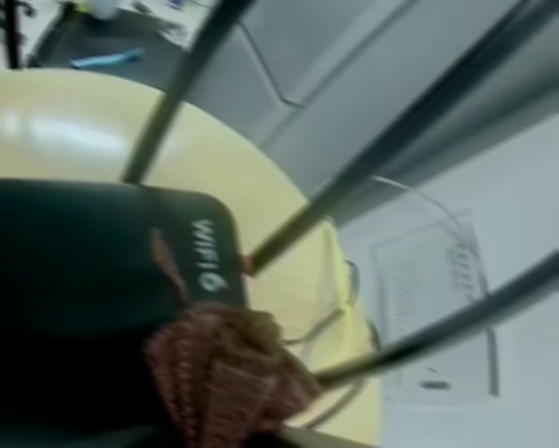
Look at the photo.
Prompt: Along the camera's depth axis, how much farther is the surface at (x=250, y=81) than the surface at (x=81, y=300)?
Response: Approximately 39.5 cm.

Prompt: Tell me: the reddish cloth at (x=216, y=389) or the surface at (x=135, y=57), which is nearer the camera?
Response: The reddish cloth at (x=216, y=389).

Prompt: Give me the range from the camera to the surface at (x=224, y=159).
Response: I'd say 24.5 cm.

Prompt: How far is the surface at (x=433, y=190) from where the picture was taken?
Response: Around 52.4 cm.

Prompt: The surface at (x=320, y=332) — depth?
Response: About 22.1 cm from the camera.

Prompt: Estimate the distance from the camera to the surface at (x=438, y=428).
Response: 35.8 cm.

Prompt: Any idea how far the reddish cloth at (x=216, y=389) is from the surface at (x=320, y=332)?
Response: It's about 16.7 cm.

